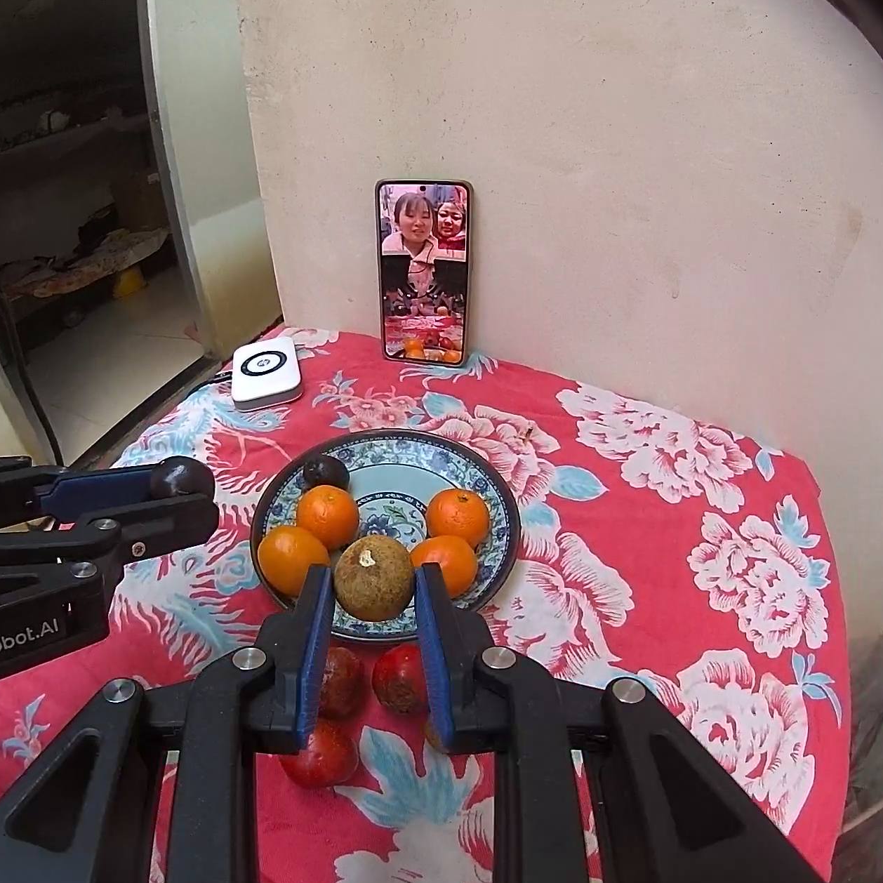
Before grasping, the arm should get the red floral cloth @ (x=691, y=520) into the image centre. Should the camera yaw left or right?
right
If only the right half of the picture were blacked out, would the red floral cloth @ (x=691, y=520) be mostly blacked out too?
yes
